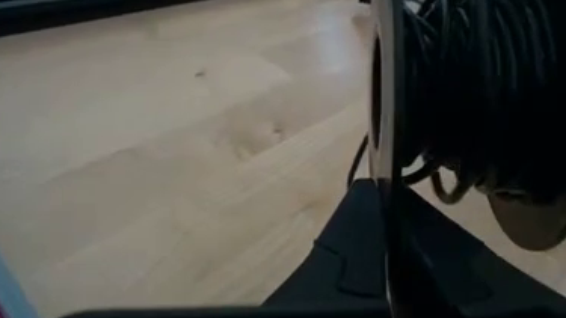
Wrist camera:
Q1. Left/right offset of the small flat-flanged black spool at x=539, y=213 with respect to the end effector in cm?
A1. right 3.4 cm

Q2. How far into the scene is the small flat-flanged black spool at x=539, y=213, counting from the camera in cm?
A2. about 10.9 cm

